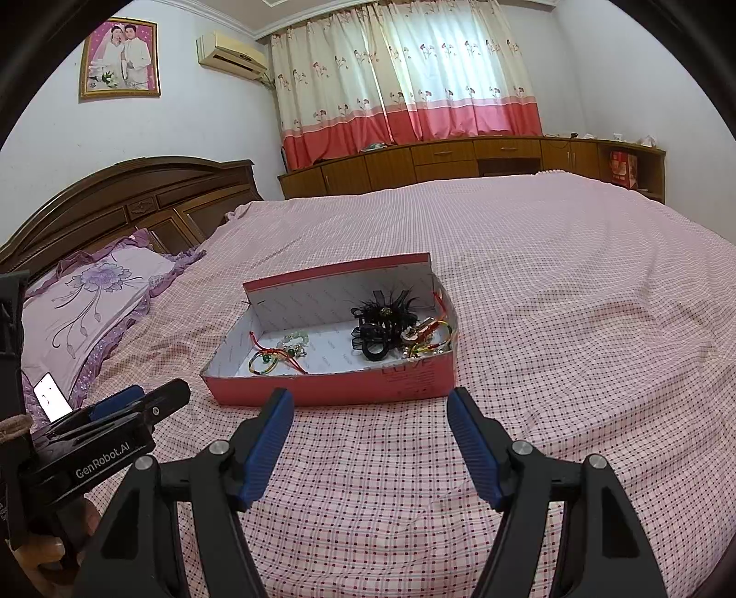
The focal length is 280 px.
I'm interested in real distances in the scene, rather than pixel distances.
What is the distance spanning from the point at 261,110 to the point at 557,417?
2723 millimetres

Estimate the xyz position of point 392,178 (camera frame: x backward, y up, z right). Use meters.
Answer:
(-2.064, 1.130, 0.183)

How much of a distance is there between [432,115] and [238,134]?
64.81 inches

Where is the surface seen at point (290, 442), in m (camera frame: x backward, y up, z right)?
(-0.233, -0.113, -0.072)

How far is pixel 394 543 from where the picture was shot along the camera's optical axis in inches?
5.39

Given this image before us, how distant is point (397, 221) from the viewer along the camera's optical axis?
2.520 ft

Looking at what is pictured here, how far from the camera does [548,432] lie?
0.175m

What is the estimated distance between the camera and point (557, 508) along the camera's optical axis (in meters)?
0.125

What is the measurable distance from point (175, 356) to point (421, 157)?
7.187 feet

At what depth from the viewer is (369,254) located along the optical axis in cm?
58.6

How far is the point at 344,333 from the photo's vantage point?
0.377 meters

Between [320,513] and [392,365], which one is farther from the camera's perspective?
[392,365]

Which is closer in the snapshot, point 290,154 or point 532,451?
point 532,451

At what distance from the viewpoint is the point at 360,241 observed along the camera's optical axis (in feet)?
2.157

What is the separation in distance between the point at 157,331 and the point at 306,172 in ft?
6.853

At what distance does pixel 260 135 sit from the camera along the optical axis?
6.081ft

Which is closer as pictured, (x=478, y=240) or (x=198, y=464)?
(x=198, y=464)

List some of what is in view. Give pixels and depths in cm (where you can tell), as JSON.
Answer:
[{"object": "framed portrait", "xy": [121, 59]}, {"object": "small lit phone", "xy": [52, 396]}, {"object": "white air conditioner", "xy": [232, 58]}, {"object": "long low wooden cabinet", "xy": [460, 161], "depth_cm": 192.1}]
